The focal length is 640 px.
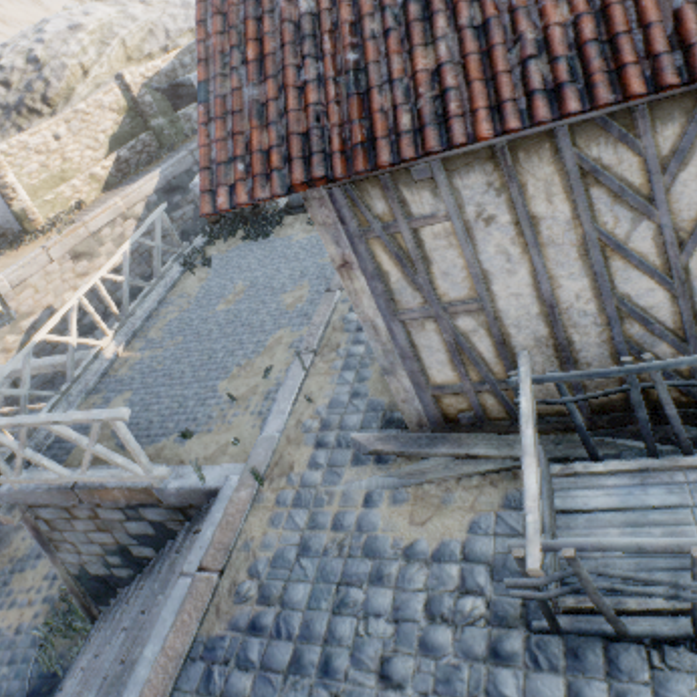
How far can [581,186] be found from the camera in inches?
184

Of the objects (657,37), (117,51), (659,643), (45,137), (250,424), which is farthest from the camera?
(117,51)

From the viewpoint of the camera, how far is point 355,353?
8.33m

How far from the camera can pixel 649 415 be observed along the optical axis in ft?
19.3

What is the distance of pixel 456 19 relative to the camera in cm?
460

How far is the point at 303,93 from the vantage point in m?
5.14

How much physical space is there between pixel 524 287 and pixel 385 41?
2.26m

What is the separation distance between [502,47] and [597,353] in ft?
8.57

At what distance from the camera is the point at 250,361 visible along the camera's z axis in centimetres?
909

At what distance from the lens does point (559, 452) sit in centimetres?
599

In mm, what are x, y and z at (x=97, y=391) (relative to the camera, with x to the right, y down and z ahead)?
(-3999, 641, 10047)

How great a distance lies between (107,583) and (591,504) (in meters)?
7.37

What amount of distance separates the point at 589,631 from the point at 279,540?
2762 mm

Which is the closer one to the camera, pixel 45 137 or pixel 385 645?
pixel 385 645

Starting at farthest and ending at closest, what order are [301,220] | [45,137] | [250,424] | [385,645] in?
[45,137] > [301,220] > [250,424] > [385,645]

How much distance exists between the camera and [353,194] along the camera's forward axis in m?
5.14

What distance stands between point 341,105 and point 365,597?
3.98m

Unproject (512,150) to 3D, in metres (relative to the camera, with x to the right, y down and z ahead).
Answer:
(1.16, -1.45, 4.64)

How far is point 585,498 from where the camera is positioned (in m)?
5.54

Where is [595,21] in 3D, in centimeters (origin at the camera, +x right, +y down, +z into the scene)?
(163, -219, 420)

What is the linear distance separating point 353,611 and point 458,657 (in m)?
0.91

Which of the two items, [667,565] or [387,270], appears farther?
[387,270]

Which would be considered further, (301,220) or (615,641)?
(301,220)
